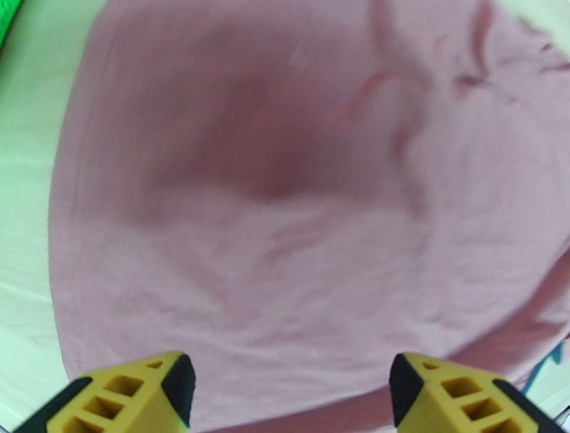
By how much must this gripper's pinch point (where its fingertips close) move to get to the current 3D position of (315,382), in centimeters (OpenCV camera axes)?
(1.5, 5.3, 8.0)

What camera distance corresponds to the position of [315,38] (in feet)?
0.449

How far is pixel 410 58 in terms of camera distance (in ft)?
0.469

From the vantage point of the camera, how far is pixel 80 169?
134 millimetres

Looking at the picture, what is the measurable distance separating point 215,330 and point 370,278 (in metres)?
0.092

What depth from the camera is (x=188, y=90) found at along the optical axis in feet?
0.444

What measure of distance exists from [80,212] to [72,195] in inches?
0.46

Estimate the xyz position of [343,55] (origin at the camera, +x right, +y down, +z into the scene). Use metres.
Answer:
(0.029, -0.089, 0.140)

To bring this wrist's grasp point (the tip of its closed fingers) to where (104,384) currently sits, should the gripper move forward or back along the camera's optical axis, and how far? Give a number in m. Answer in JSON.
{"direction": "back", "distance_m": 0.031}

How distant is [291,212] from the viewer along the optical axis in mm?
151

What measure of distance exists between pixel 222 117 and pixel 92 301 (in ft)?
0.435

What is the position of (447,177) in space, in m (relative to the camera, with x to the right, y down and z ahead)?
(0.094, -0.027, 0.157)

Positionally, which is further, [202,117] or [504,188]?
[504,188]

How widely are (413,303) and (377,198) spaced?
2.76 inches

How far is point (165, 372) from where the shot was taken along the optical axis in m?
0.072

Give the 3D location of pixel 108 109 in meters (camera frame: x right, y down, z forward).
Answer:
(-0.098, -0.062, 0.131)

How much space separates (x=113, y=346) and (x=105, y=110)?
14.3 cm

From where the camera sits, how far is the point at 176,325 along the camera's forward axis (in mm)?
155

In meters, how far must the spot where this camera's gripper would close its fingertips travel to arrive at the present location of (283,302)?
0.069

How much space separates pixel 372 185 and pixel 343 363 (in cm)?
10.9

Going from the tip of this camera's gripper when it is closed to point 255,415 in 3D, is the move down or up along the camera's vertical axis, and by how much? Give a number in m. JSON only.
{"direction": "down", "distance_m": 0.083}

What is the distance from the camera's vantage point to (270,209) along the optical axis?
15.0cm

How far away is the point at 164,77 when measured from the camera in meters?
0.132

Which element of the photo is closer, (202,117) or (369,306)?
(202,117)
